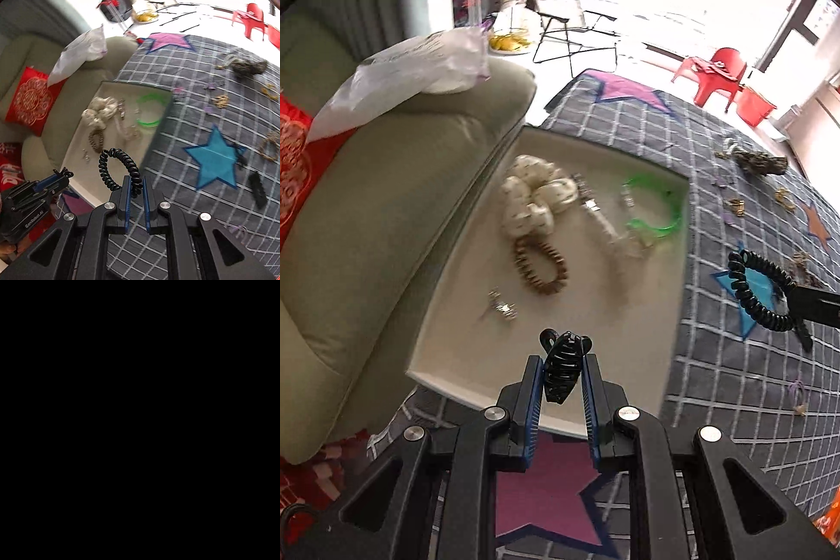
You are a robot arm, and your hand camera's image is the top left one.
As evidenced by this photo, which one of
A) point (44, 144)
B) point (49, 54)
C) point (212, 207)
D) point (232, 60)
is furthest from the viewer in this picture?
point (49, 54)

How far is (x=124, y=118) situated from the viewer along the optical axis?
0.32m

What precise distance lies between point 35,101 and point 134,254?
2.968ft

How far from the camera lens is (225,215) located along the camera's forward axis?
0.18 meters

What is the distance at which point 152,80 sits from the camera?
1.070ft

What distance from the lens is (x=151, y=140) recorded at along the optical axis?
0.25m

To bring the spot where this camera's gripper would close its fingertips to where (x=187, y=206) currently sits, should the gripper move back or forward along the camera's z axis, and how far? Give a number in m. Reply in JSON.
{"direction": "forward", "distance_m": 0.090}

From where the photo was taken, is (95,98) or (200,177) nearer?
(200,177)

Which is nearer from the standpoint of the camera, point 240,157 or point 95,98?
point 240,157

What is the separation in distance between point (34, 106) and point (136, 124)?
74.0 cm

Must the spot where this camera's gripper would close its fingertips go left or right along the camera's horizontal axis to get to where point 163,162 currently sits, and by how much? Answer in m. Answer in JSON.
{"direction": "right", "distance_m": 0.050}

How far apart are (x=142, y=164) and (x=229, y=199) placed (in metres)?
0.19

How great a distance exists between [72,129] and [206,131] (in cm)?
52.0

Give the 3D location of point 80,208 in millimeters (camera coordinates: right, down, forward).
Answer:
(-160, 183, 294)

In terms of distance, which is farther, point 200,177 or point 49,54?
point 49,54

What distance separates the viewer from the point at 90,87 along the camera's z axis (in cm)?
54.3

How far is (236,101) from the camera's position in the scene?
236mm

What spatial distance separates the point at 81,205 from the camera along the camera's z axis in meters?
0.30

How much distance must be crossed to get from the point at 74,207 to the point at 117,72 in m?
0.56

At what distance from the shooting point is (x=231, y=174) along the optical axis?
0.670 feet

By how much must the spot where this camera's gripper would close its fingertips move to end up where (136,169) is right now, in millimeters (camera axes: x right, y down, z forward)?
(0, -14, 1)

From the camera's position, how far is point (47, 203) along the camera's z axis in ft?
0.42

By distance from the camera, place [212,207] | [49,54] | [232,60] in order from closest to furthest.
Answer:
[212,207] < [232,60] < [49,54]

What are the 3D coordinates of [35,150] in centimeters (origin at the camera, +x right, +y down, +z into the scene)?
(-59.5, 5.2, 58.6)

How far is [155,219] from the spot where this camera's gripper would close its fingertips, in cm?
6.2

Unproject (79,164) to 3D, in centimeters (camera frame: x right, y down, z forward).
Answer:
(-16.5, 6.5, 32.9)

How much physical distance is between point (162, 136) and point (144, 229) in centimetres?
20.1
